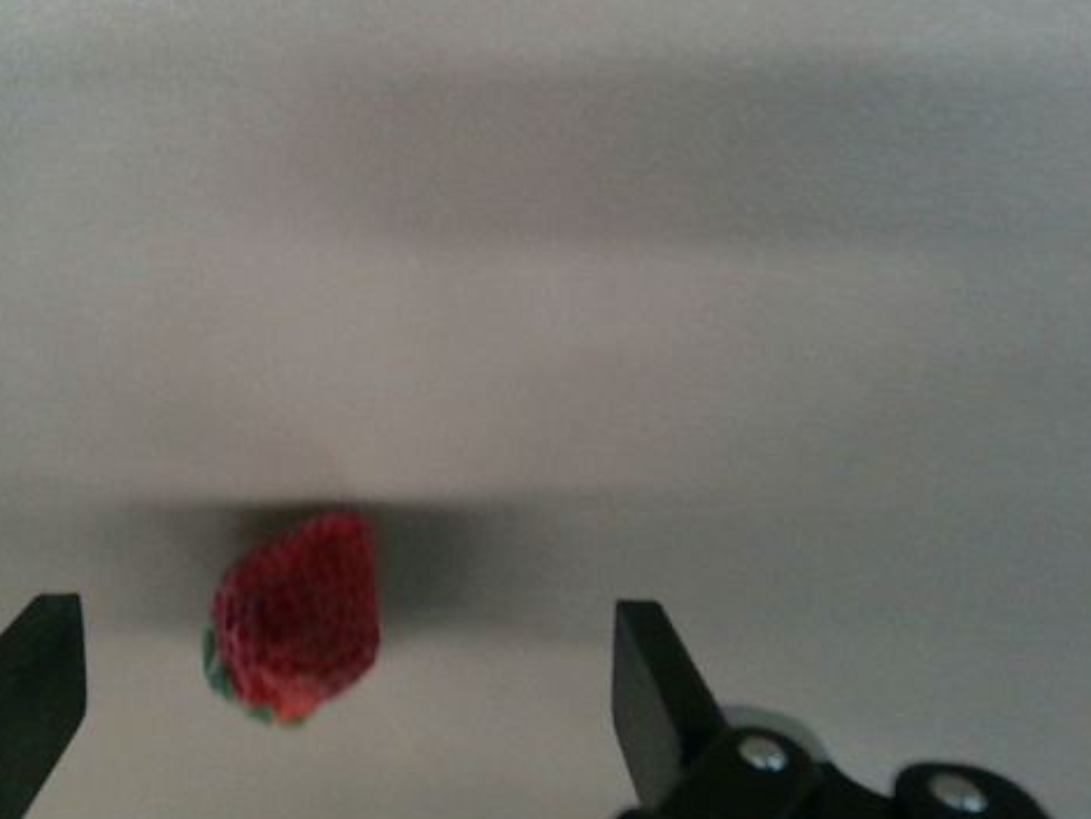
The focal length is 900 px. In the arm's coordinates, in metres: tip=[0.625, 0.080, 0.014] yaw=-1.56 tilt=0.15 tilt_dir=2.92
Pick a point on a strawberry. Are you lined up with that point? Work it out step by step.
Strawberry: pixel (296, 620)
Going straight down, the gripper lands at: (358, 619)
Error right in the image ≈ -0.010 m
Error up in the image ≈ 0.004 m
Image right, in the arm's axes = (cos(yaw), sin(yaw)) = (cos(-1.56), sin(-1.56)) = (0.011, -1.000)
Image up, in the arm's axes = (-sin(yaw), cos(yaw)) = (1.000, 0.011)
Move = error right * image right + error up * image up = -0.010 * (0.011, -1.000) + 0.004 * (1.000, 0.011) = (0.004, 0.010) m
Target = tip + move = (0.625, 0.080) + (0.004, 0.010) = (0.629, 0.090) m
Distance to move = sqrt(0.004^2 + 0.010^2) = 0.011 m
Lined up (within 0.02 m)? 0.011 < 0.02, so yes
